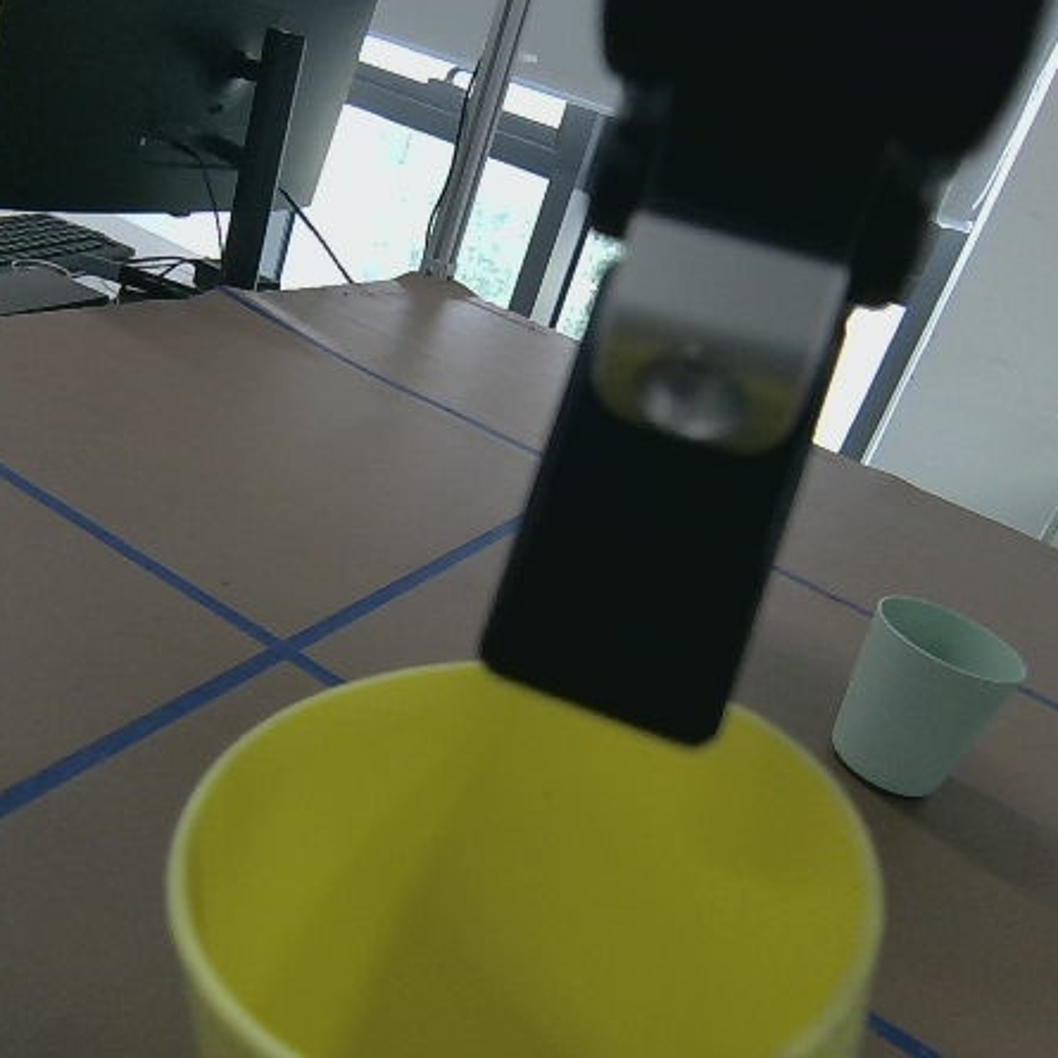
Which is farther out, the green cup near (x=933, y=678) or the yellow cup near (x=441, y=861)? Of the green cup near (x=933, y=678) and the yellow cup near (x=441, y=861), the one with the larger depth is the green cup.
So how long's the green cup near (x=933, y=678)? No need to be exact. Judging from the image, the green cup near (x=933, y=678) is about 10 cm long.
